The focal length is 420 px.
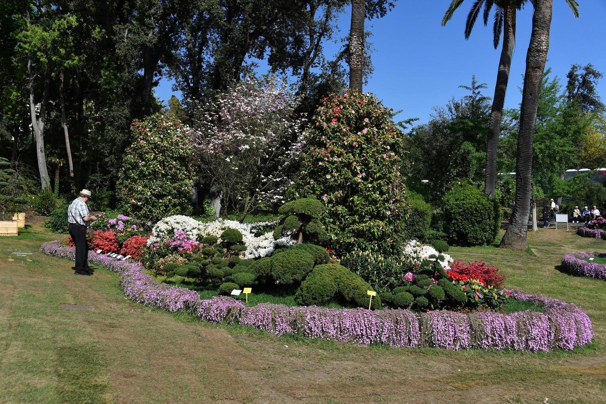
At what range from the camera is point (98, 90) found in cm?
2478

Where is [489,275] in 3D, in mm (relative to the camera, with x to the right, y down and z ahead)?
(3151, 1243, 7113)

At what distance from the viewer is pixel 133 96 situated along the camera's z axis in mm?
21172

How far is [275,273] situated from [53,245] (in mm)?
6877

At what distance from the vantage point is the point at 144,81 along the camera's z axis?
20188mm

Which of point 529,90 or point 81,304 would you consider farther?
point 529,90

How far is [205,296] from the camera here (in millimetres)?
6539

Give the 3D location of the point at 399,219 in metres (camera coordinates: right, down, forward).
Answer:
(1.83, 0.34, 8.00)

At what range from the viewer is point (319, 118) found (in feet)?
26.8

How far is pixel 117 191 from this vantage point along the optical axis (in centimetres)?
1209

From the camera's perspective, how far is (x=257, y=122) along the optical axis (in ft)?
52.7

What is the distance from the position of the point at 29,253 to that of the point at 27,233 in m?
4.46

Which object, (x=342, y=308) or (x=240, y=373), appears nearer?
(x=240, y=373)

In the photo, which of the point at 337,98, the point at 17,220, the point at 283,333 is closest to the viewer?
the point at 283,333

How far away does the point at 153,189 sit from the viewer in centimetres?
1089

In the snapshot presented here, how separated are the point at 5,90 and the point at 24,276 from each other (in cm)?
2070

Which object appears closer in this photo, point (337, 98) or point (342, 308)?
point (342, 308)

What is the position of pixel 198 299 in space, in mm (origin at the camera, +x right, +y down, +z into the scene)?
(-1473, 1363, 5914)

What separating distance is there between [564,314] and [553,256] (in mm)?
9109

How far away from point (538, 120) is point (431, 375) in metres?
20.2

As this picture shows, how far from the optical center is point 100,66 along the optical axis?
22.4m

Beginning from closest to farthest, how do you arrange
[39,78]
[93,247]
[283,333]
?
[283,333] → [93,247] → [39,78]

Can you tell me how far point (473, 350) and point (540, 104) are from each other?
18.8 metres
